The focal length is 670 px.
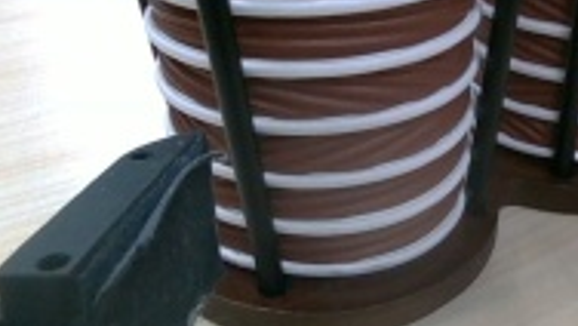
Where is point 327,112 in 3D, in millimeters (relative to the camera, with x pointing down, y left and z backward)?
(-11, -9, -150)

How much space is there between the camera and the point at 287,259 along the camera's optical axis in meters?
0.177

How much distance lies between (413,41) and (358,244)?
5.5 centimetres

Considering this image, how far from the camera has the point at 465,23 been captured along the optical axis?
15.7 cm

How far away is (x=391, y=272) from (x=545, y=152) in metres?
0.074

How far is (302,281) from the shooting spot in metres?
0.179

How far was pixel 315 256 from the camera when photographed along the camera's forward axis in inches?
6.86

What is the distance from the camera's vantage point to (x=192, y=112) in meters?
0.166

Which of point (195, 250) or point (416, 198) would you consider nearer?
point (195, 250)

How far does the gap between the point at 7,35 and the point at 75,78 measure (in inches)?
2.99

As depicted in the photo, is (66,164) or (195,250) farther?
(66,164)

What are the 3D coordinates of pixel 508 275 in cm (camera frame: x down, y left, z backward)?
(3.3, -6.4, -18.9)

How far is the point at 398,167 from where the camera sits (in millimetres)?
161

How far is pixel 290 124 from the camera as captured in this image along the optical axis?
0.499 ft

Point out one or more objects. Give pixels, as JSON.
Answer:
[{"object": "black wire holder", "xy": [213, 47]}]

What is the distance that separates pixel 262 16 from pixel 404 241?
0.236ft

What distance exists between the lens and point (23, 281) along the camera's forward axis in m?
0.069

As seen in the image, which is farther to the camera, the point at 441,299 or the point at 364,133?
the point at 441,299
